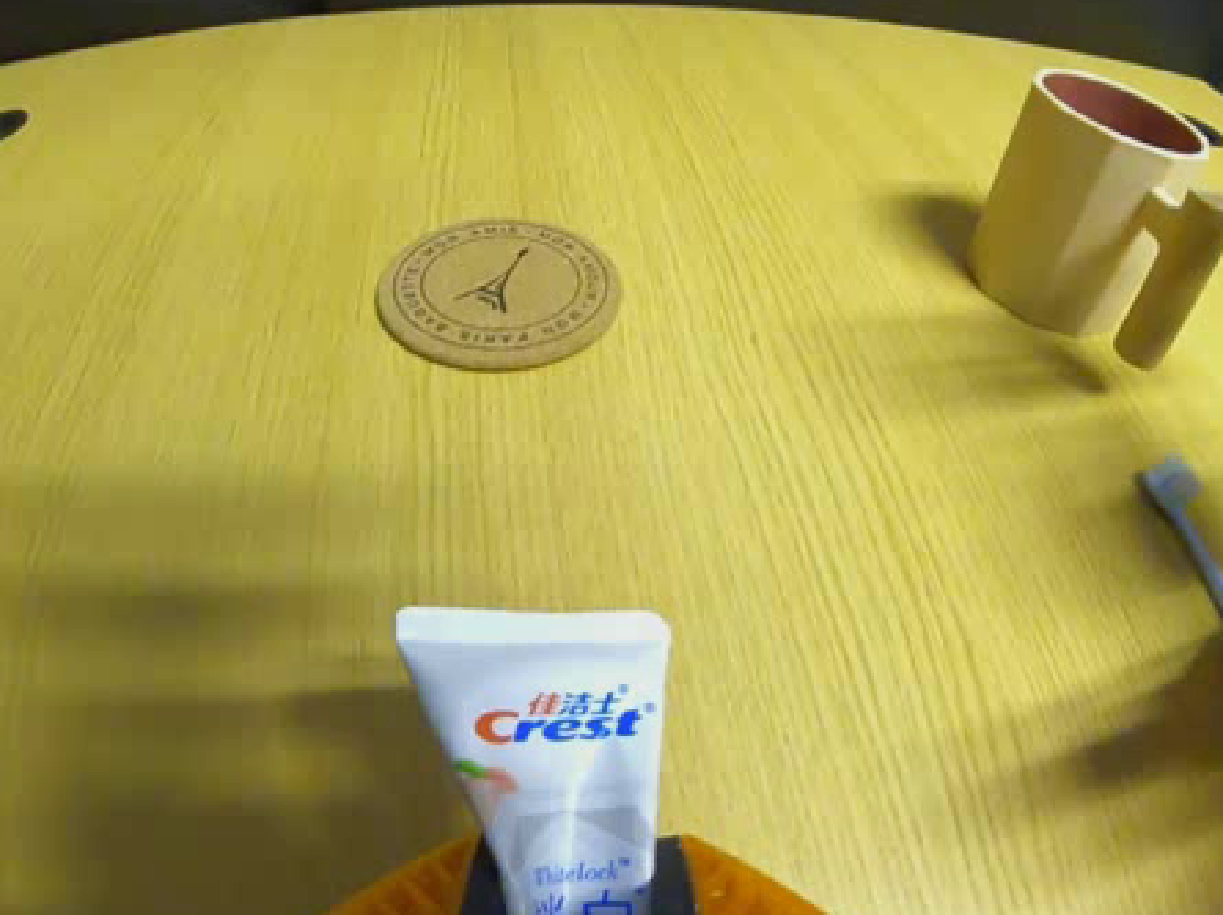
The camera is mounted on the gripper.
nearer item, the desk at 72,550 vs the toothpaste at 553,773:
the toothpaste
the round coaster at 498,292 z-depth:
321mm
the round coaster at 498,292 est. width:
92mm
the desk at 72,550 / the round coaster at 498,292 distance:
182mm
